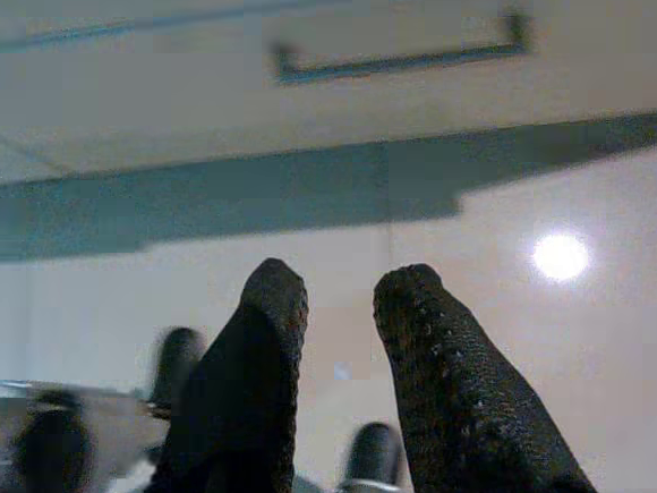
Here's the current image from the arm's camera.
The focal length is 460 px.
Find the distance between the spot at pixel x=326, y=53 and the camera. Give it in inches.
About 14.7 inches

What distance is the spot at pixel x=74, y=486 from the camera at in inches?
About 11.8 inches

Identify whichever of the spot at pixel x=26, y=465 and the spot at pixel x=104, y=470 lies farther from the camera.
The spot at pixel x=104, y=470

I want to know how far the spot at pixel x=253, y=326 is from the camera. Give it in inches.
About 2.9 inches

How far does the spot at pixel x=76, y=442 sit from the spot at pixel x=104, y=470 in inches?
About 1.7 inches

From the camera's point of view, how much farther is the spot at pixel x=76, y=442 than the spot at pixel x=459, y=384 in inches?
About 9.6 inches

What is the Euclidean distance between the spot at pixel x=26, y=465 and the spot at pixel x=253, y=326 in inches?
About 11.2 inches

